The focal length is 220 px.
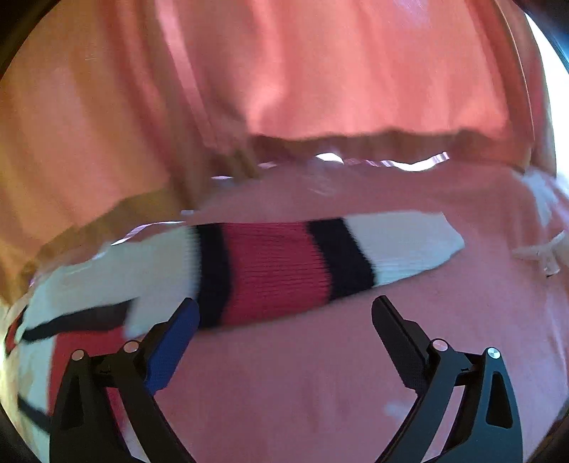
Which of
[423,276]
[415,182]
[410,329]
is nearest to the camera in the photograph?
[410,329]

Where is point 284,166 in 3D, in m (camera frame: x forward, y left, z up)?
(0.370, -0.003, 0.124)

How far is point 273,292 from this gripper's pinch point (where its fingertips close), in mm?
69

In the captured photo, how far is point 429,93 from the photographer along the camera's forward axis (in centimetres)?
20.8

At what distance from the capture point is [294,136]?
0.345m

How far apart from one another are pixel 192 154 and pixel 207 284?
223 millimetres

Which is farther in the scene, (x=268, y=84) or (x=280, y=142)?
(x=280, y=142)

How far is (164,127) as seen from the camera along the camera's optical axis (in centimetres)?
25.6

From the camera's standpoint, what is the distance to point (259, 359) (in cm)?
16.0

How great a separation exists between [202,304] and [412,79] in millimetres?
386

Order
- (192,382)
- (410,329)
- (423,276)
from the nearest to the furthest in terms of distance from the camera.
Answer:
(410,329), (192,382), (423,276)

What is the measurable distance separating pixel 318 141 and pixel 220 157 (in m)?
0.171

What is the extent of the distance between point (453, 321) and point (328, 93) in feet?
1.077

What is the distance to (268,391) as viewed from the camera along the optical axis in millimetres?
139

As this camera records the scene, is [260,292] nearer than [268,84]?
Yes

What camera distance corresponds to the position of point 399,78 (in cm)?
21.1

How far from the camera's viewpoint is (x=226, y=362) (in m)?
0.161

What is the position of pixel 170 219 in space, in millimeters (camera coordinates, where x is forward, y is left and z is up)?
(340, 194, 31)

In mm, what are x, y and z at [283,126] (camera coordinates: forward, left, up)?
(341, -2, 190)

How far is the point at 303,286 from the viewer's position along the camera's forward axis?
0.196 meters

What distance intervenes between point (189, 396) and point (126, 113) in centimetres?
34.9

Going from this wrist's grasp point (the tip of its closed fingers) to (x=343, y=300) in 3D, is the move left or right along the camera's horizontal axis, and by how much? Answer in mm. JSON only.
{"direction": "right", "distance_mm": 54}

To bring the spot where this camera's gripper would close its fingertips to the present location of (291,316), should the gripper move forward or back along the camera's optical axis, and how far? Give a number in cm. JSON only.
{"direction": "forward", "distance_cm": 5.6}

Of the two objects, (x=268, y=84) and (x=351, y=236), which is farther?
(x=268, y=84)

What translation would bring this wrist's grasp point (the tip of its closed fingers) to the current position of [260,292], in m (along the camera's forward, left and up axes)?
(0.069, 0.022, -0.014)

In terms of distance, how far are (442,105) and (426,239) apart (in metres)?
0.213

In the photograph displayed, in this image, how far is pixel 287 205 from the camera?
0.295m
